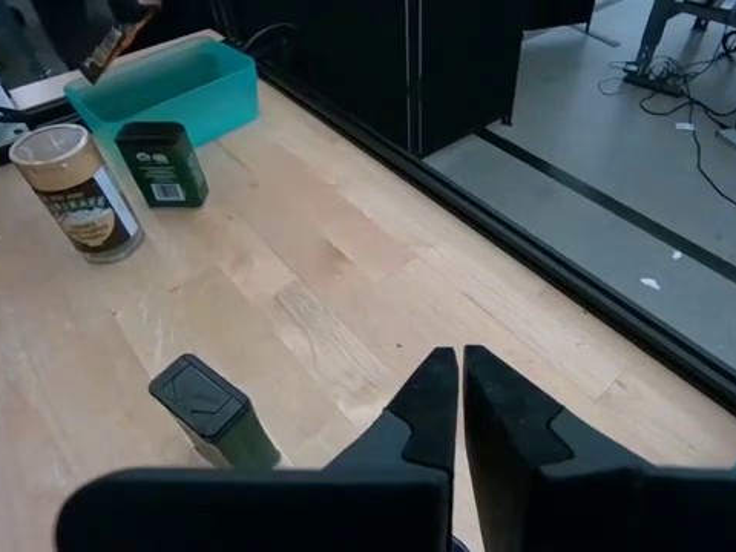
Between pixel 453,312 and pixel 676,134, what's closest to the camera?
Pretty sure it's pixel 453,312.
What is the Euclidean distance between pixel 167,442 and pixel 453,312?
~9.1 inches
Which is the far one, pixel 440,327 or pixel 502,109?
My answer is pixel 502,109.
